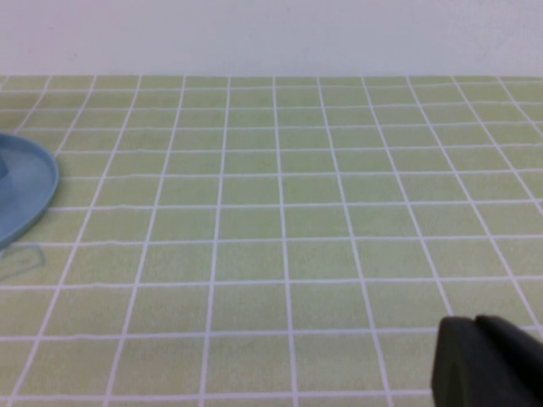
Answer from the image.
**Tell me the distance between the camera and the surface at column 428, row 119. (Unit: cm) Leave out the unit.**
52.2

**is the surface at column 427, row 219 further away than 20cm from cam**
yes

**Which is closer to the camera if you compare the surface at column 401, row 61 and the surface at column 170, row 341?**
surface at column 170, row 341

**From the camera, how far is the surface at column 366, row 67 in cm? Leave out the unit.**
59.3

